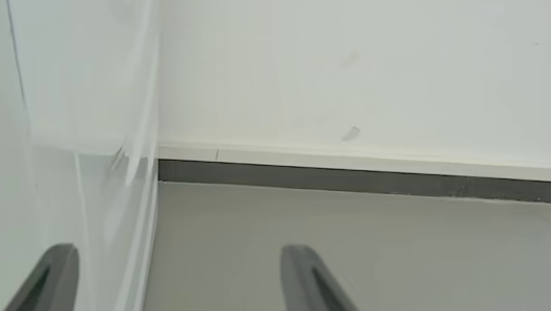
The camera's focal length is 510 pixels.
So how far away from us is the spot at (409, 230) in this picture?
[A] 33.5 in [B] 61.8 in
[A]

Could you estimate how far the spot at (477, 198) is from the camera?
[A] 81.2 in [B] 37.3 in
[B]

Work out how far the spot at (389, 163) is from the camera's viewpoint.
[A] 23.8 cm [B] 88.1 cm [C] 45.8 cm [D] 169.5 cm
[B]

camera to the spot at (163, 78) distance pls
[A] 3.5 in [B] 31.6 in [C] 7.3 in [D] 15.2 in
[B]

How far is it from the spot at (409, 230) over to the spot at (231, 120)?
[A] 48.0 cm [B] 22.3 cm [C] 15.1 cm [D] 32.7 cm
[D]

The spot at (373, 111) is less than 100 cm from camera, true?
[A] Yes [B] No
[A]

